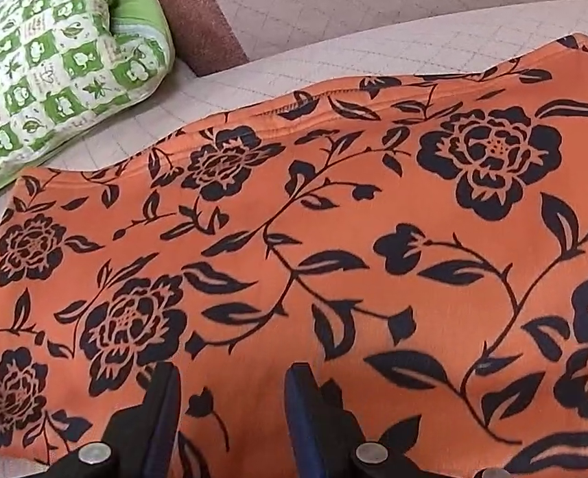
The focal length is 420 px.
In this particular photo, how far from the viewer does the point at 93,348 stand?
0.647ft

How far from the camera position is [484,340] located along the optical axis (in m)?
0.144

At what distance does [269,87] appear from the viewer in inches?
14.98

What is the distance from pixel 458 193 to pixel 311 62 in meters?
0.266

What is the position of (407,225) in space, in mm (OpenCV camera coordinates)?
(51, -6, 183)

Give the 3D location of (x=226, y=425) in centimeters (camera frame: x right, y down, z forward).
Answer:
(-2.6, 7.5, 15.5)

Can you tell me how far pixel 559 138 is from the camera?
0.173 meters

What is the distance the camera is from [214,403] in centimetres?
16.1

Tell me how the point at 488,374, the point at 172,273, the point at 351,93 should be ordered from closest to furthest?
the point at 488,374, the point at 172,273, the point at 351,93

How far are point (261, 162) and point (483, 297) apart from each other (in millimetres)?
153

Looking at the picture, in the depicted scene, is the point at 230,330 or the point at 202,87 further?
the point at 202,87

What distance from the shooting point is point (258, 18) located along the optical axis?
0.439 meters

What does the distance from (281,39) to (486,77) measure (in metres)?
0.278

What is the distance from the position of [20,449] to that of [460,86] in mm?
341

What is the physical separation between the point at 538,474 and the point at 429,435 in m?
0.046

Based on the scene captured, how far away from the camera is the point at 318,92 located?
278 millimetres

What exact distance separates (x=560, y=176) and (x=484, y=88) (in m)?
0.096

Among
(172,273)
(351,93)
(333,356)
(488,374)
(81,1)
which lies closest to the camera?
(488,374)

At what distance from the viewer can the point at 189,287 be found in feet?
0.661

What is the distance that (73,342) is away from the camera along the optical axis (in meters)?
0.205

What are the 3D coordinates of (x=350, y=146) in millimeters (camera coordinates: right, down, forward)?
(33, -51, 230)

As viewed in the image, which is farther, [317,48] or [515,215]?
[317,48]

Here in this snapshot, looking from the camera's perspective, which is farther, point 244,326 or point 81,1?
point 81,1
